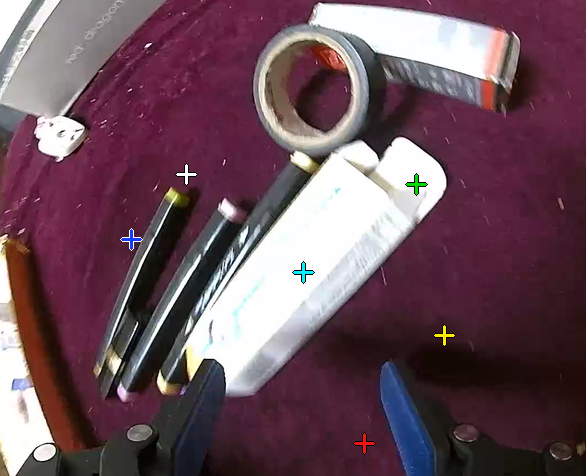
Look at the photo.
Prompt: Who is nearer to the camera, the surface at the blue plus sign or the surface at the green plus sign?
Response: The surface at the green plus sign.

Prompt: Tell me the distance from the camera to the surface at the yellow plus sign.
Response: About 118 mm.

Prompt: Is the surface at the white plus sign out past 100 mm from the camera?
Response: Yes.

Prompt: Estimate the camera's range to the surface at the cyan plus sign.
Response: About 124 mm.

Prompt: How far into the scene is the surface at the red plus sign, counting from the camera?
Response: About 124 mm.

